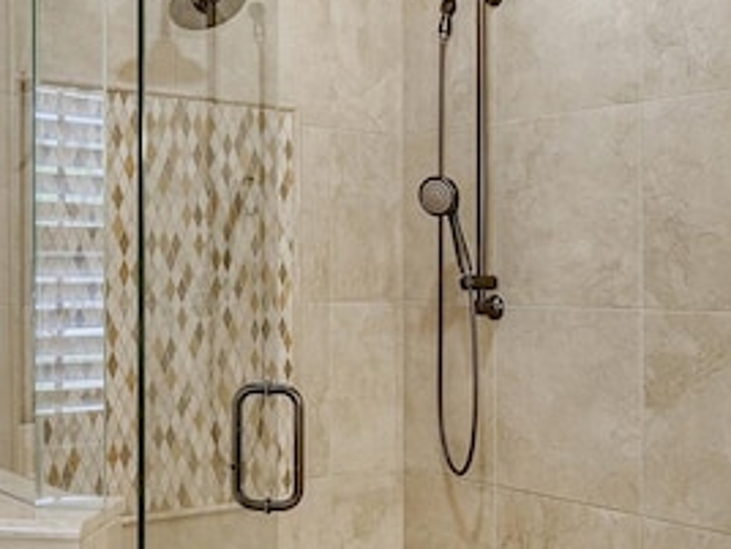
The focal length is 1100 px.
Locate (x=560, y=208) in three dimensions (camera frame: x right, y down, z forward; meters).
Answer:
(0.48, -0.16, 2.70)

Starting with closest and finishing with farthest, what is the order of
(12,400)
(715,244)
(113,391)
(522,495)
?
(113,391)
(12,400)
(715,244)
(522,495)

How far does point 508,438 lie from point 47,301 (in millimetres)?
1525

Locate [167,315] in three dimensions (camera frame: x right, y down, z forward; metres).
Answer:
(-0.28, 0.06, 1.56)

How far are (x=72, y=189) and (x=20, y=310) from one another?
280 mm

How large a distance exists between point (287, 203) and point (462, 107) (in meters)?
0.55

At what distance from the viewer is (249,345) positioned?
1.89 metres

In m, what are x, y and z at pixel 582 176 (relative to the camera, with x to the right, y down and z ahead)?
(0.52, -0.24, 2.64)

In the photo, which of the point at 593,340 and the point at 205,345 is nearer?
the point at 205,345

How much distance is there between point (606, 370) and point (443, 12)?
1.07 metres

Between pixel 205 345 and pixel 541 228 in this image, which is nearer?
pixel 205 345

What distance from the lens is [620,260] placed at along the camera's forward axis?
2552mm

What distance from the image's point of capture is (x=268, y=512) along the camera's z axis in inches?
76.9

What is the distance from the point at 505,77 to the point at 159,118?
1488mm

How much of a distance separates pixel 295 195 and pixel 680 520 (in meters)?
1.25

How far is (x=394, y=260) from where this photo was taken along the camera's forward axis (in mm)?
3110

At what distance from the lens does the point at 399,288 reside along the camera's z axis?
312 cm

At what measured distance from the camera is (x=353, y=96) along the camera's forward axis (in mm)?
3026

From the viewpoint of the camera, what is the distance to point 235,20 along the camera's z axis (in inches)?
71.8

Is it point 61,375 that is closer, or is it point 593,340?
point 61,375

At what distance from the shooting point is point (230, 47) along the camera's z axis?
70.6 inches

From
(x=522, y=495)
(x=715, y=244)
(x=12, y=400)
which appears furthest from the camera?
(x=522, y=495)

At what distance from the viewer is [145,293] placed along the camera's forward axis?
1477mm
